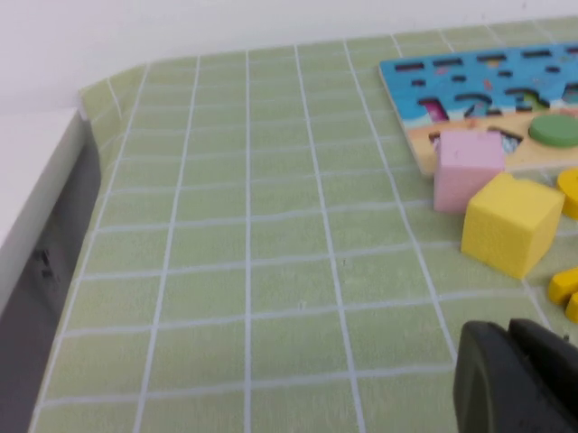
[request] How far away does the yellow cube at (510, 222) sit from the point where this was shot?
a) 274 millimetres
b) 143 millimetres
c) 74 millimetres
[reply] a)
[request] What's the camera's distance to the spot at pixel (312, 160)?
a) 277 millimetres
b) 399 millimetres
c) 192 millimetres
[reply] b)
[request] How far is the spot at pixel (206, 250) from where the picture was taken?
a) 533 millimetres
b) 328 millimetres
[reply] b)
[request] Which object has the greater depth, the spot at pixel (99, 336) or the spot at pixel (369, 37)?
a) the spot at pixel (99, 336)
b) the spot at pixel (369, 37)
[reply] b)
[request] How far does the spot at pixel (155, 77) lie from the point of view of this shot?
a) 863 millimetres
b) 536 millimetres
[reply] b)
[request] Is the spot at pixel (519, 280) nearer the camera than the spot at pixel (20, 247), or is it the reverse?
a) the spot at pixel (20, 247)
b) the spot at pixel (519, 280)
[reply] b)
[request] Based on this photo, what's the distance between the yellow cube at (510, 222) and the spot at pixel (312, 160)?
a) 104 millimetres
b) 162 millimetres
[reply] b)
